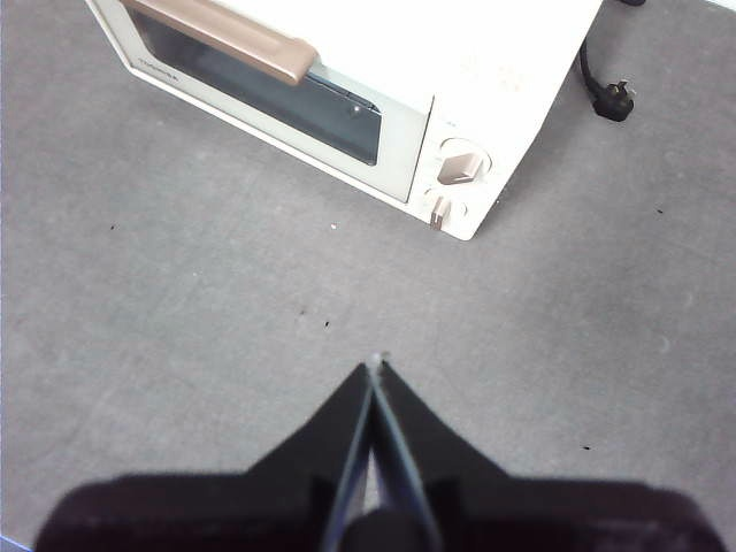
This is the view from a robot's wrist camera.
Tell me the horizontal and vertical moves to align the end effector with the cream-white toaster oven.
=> 2.6 cm right and 5.5 cm up
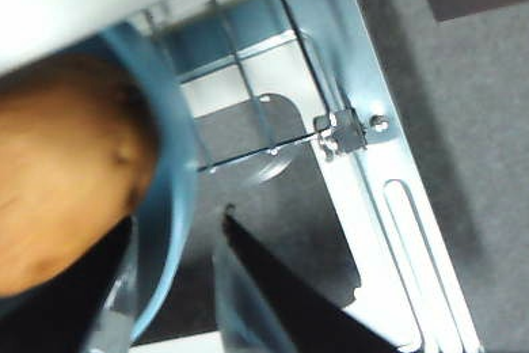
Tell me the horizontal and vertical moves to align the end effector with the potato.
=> 3.9 cm left and 0.4 cm up
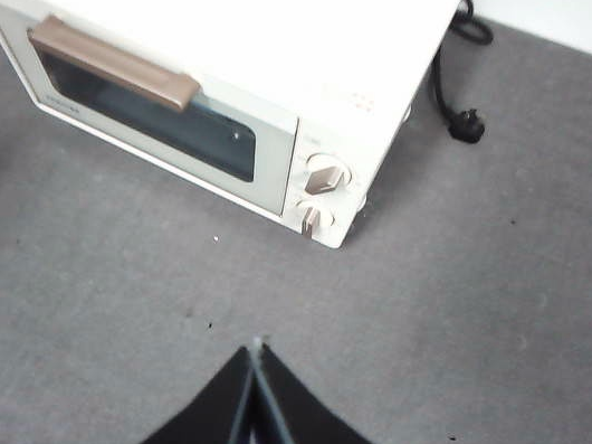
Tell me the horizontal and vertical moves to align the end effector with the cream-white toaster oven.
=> 0.9 cm right and 4.9 cm up
